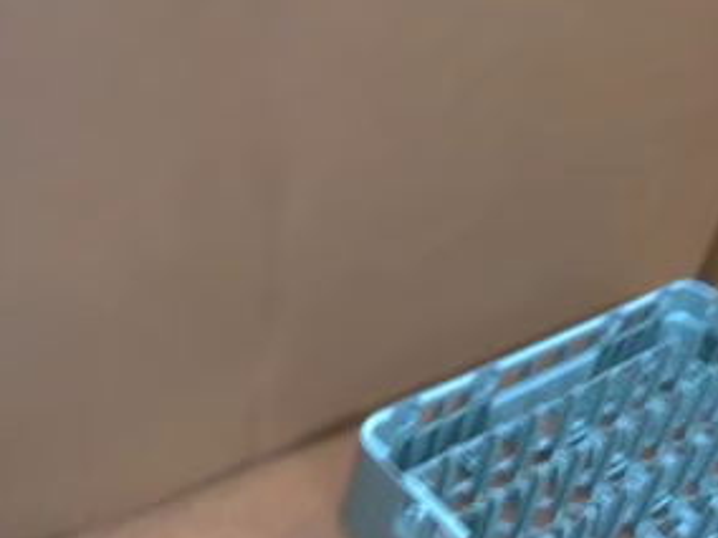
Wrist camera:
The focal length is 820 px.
Tell me if the point at (309, 223) is nearer to the camera than 400 millimeters. Return a boolean. False
i need the depth for the point at (651, 107)
Answer in a sentence. The photo places the point at (651, 107) at a depth of 800 millimeters.
Kindly provide the distance between the point at (180, 266) and the point at (279, 304). Answer in a sentence. The segment joining the point at (180, 266) and the point at (279, 304) has a length of 101 millimeters.
Determine whether the point at (527, 1) is located at a distance greater than 300 millimeters from the camera. Return a boolean. True
Tell me the distance between the point at (94, 460) and the point at (651, 107). Answer in a sentence. Between the point at (94, 460) and the point at (651, 107), the distance is 601 millimeters.
